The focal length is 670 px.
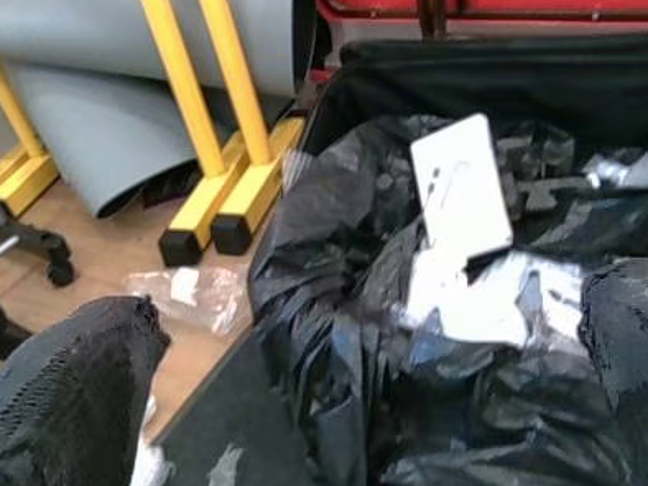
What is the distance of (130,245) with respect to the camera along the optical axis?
1133 mm

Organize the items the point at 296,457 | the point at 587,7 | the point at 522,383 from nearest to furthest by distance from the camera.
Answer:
the point at 522,383, the point at 296,457, the point at 587,7

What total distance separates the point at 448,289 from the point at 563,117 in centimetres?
25.6

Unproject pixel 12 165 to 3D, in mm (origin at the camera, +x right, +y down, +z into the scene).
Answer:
(-622, -155, 1307)

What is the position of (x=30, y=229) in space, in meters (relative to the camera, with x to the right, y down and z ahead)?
(-0.487, -0.023, 1.092)

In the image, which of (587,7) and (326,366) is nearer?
(326,366)

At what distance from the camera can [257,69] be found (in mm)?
1058

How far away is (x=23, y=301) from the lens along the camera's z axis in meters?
1.074

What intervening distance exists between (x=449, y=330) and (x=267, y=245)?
198mm

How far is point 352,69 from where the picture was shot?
0.841 meters

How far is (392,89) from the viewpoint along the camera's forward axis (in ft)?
2.782

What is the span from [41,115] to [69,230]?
213mm

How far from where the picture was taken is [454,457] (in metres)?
0.610

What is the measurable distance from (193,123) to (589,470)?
0.761 m

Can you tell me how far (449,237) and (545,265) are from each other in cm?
10.7

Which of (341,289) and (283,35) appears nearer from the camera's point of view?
(341,289)

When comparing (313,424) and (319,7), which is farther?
(319,7)

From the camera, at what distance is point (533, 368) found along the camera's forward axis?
0.584m

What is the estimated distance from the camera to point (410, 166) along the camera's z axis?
81.6 centimetres

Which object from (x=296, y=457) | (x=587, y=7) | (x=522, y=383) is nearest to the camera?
(x=522, y=383)

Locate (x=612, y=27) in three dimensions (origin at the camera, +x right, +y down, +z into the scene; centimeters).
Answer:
(41.9, -31.5, 96.8)

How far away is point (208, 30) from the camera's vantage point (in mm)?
1014

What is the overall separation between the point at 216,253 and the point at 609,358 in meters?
1.010
